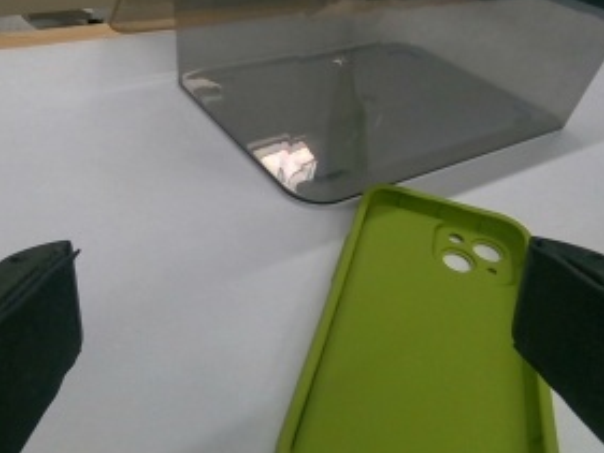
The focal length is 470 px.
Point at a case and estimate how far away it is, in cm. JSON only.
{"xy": [426, 359], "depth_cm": 16.6}
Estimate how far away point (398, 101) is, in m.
0.210
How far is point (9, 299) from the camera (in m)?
0.069
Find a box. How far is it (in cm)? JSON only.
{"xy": [394, 78], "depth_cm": 19.9}
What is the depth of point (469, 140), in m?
0.259
